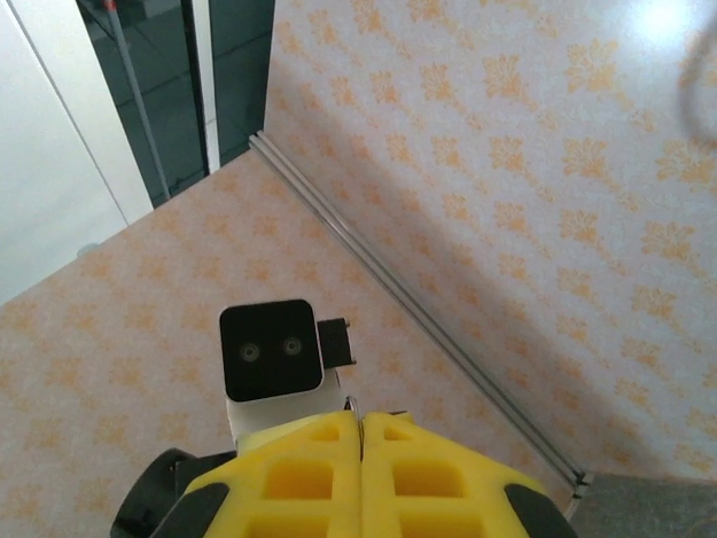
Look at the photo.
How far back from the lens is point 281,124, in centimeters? The depth is 87.6 cm.
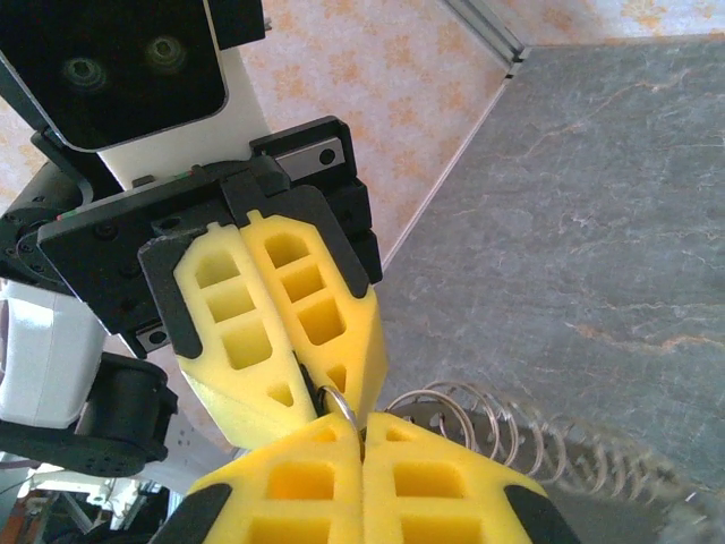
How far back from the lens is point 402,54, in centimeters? The depth is 72.1 cm.
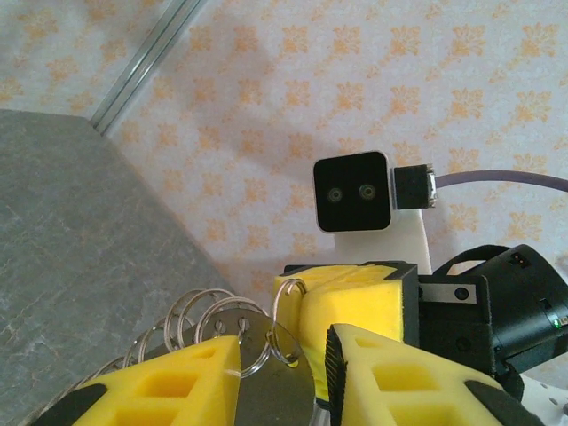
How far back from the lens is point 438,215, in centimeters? The depth is 60.2 cm.
